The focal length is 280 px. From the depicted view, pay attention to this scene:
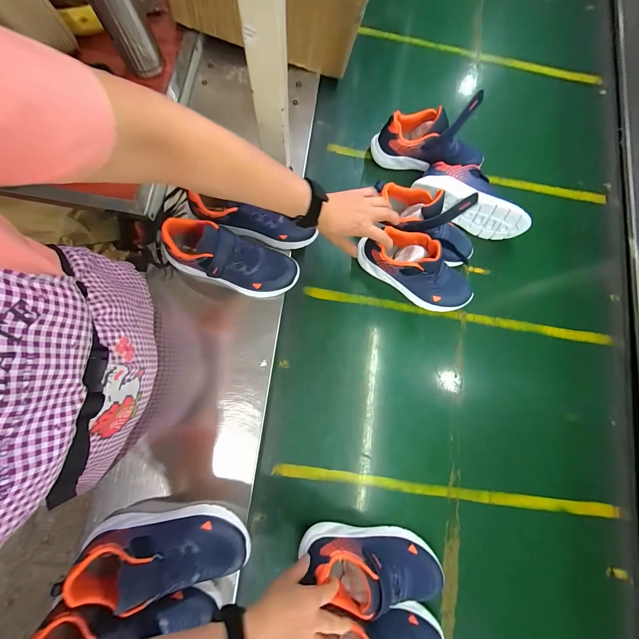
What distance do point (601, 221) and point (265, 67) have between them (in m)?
0.838

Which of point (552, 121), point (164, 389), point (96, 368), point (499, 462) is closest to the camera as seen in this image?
point (96, 368)

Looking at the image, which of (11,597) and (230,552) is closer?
(230,552)

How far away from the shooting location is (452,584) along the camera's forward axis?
0.523m

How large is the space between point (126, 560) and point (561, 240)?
1.125 metres

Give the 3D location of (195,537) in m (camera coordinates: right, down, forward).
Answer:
(-0.191, 0.336, 0.433)

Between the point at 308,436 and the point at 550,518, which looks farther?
the point at 550,518

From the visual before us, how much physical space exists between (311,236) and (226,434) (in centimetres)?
39.9

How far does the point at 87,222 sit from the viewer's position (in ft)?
2.163

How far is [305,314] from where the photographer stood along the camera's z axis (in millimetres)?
597

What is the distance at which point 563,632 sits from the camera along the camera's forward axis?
0.623 meters

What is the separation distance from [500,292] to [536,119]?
0.502 m

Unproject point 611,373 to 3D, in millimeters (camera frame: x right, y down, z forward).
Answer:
(648, 121, 623)

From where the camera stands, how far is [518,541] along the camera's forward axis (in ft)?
2.691

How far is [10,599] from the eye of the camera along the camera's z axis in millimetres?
1007

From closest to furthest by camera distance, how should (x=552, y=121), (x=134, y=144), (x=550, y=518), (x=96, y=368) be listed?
(x=134, y=144)
(x=96, y=368)
(x=552, y=121)
(x=550, y=518)

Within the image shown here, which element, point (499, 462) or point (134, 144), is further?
point (499, 462)

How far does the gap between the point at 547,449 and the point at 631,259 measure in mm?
488

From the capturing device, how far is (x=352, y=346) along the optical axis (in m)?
0.586

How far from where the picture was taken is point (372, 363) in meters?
0.578

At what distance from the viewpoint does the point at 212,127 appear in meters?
0.285

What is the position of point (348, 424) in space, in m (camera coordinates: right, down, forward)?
(0.057, 0.209, 0.560)

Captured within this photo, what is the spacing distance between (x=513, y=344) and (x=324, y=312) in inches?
20.49
